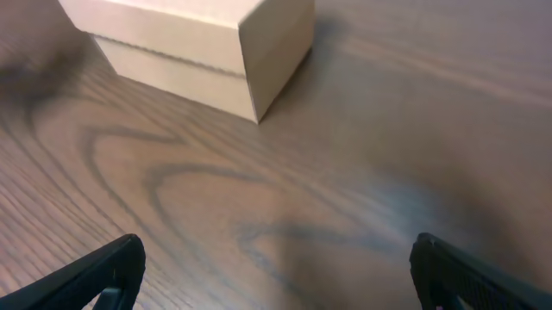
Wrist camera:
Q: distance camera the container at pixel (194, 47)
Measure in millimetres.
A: Approx. 214 mm
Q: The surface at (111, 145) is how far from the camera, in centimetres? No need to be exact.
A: Approx. 27 cm
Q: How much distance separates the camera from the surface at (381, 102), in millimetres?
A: Approx. 269 mm
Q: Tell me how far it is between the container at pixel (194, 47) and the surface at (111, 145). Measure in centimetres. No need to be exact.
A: Approx. 13 cm
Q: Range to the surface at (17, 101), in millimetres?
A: Approx. 320 mm
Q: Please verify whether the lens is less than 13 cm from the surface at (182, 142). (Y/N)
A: N
